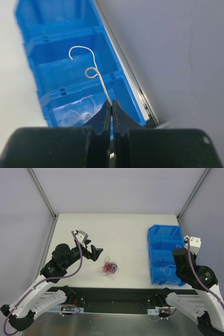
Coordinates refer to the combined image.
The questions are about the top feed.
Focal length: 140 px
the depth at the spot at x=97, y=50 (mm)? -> 490 millimetres.
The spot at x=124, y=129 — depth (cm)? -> 7.2 centimetres.
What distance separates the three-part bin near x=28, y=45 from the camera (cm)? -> 36.6 centimetres.
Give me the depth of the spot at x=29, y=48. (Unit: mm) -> 363 millimetres.
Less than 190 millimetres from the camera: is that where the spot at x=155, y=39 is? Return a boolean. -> False
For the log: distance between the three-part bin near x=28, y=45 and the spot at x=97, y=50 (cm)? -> 21.6 centimetres.
